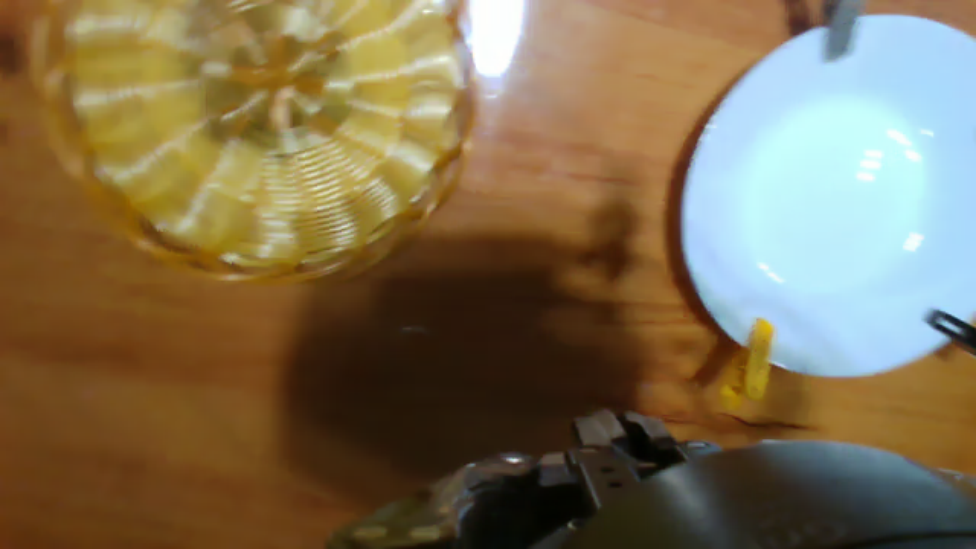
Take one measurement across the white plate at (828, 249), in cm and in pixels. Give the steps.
True size ≈ 19.2 cm
Edges: (828, 63), (828, 375)
Size in the image = 375 − 63 = 312 px
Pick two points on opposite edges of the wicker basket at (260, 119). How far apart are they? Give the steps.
True size ≈ 20.6 cm
Edges: (51, 139), (465, 139)
Size in the image = 465 − 51 = 414 px
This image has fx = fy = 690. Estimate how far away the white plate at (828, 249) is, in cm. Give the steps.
Depth = focal length × true size / size in the image = 690 × 19.2 / 312 = 42.5 cm
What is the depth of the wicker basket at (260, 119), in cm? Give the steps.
Depth = focal length × true size / size in the image = 690 × 20.6 / 414 = 34.3 cm
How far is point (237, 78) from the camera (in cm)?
35.2
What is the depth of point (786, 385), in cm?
48.5
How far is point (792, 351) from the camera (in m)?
0.440
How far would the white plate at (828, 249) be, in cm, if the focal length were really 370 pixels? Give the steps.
Depth = focal length × true size / size in the image = 370 × 19.2 / 312 = 22.8 cm
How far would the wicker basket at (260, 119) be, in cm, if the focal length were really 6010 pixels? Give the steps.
Depth = focal length × true size / size in the image = 6010 × 20.6 / 414 = 299.0 cm
